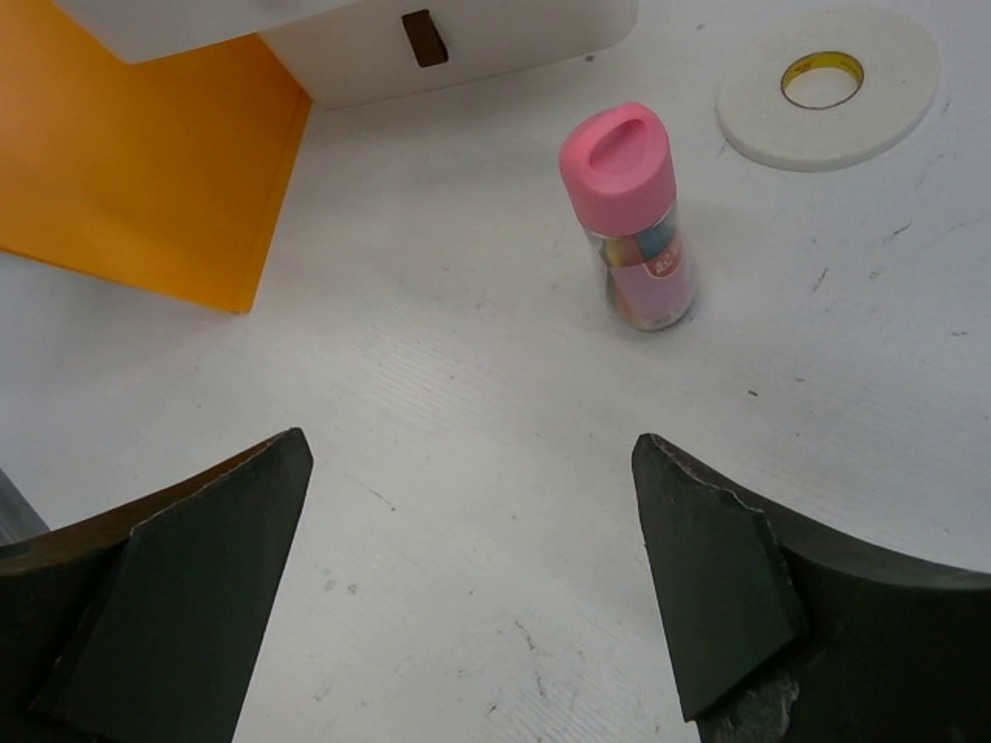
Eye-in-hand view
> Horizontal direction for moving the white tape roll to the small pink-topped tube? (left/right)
Left.
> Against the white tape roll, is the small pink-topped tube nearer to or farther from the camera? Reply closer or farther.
Closer.
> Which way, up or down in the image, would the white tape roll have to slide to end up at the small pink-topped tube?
Down.
